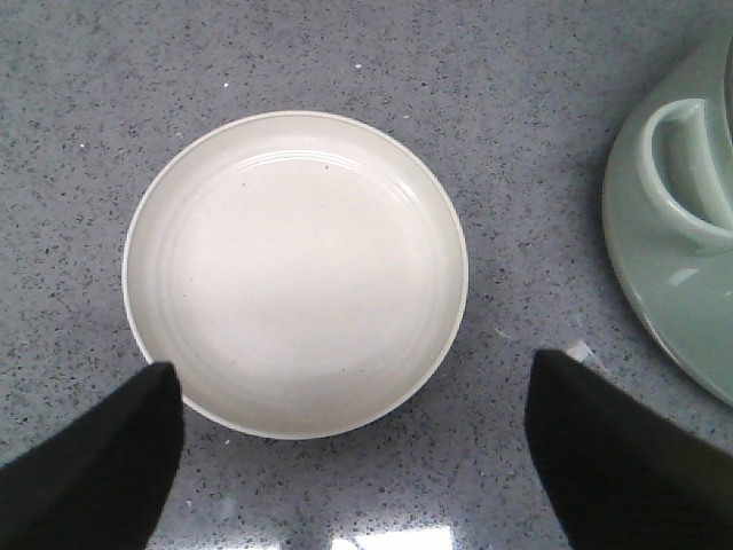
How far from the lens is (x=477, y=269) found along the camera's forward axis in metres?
0.37

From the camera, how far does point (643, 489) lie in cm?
8.0

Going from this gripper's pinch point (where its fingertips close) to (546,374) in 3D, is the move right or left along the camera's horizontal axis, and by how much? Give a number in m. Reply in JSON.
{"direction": "right", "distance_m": 0.037}

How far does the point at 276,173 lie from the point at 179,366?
0.439 feet

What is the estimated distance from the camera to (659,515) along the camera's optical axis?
7.6cm

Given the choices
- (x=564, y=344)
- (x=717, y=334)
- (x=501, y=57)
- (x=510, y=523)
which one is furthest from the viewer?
(x=501, y=57)

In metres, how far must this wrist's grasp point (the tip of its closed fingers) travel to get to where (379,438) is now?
0.22

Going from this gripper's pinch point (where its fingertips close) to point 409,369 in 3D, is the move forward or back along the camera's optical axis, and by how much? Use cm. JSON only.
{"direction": "forward", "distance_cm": 19.8}

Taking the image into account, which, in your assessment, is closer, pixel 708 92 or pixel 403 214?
pixel 708 92

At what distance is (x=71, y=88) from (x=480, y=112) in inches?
11.17

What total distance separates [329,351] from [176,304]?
0.09m

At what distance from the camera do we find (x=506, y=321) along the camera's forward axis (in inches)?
14.05

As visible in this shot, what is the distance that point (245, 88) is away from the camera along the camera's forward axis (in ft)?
1.30

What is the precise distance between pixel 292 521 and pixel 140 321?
5.36 inches

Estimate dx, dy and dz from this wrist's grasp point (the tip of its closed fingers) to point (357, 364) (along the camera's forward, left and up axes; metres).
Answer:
(0.209, -0.002, -0.036)

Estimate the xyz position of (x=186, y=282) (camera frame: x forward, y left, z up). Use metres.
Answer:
(0.338, 0.100, -0.019)

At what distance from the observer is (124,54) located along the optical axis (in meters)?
0.40

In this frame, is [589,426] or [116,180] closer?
[589,426]

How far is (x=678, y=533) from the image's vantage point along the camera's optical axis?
0.07 metres

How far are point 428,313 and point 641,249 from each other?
0.399 ft

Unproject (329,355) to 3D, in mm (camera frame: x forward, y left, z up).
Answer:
(331, 15, -61)

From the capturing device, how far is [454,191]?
385 millimetres

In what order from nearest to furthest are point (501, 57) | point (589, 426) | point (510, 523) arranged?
point (589, 426)
point (510, 523)
point (501, 57)

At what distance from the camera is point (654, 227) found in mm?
300

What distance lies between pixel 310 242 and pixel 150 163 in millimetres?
118

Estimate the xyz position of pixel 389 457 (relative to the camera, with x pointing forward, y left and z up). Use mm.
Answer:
(322, -20, -117)

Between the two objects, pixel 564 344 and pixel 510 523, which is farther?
pixel 564 344
